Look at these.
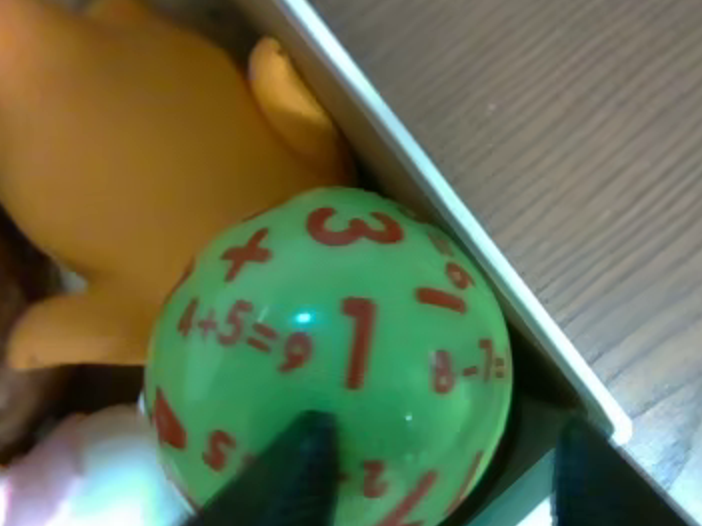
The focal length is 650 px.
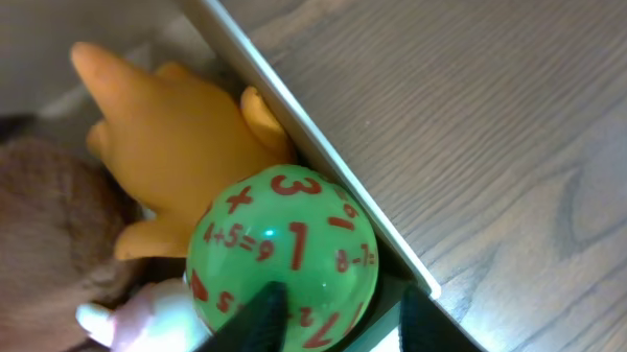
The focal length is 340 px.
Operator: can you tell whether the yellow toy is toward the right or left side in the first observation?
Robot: left
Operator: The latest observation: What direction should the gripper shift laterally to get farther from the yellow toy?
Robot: right
